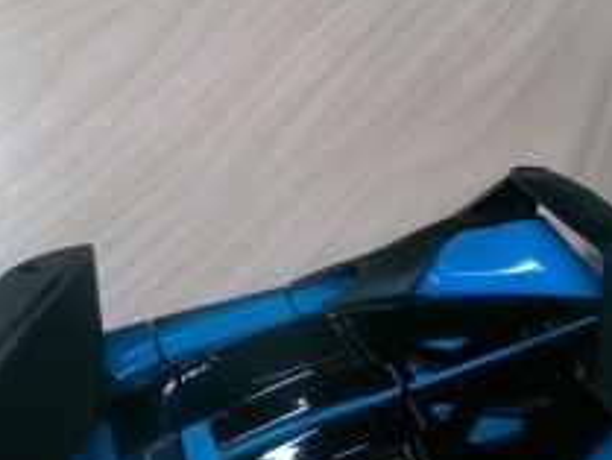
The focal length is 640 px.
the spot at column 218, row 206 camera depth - 15.9 cm
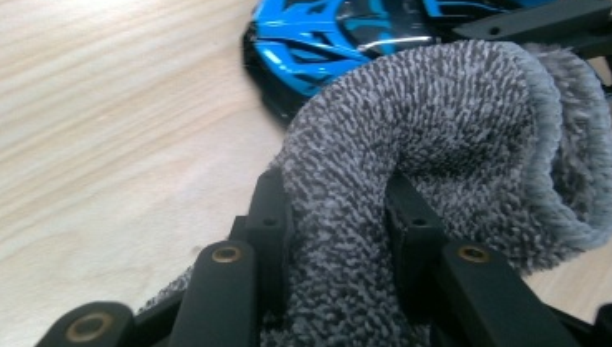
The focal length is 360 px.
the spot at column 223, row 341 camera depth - 4.4 cm
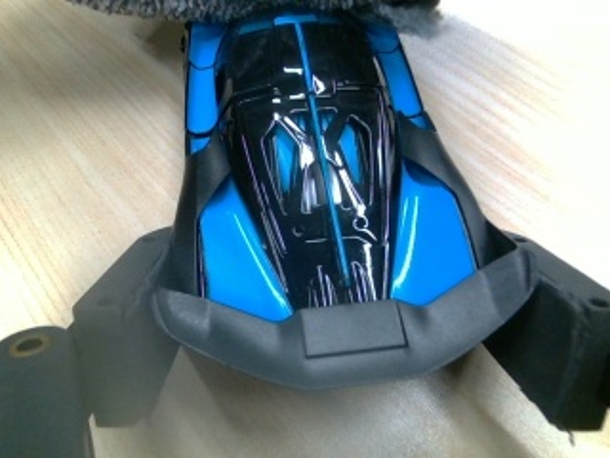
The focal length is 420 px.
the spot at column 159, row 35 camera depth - 15.9 cm
